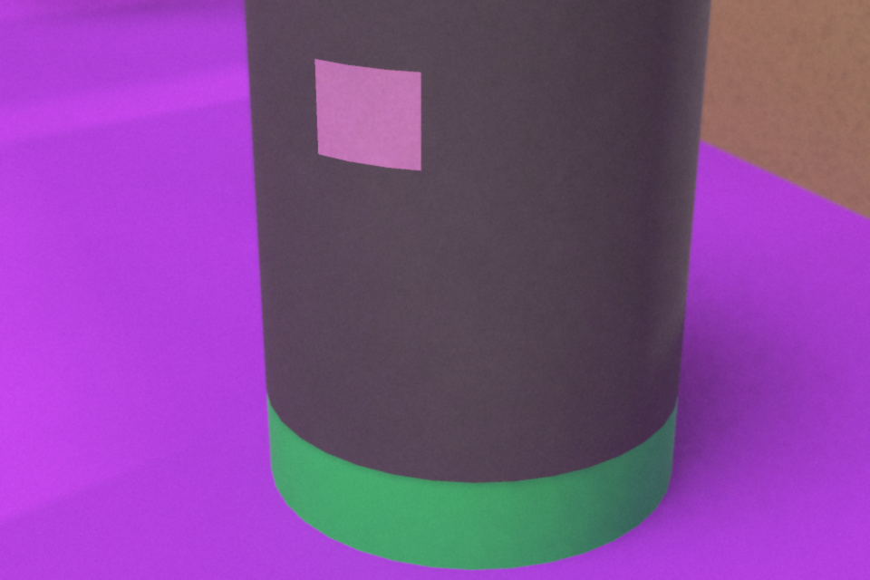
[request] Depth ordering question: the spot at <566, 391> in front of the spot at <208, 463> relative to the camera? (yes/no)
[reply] Yes
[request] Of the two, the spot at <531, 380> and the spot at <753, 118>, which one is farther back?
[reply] The spot at <753, 118> is farther.
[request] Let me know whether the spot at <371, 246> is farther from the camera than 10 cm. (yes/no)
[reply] Yes
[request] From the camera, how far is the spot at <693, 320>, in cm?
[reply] Close to 27.7 cm.
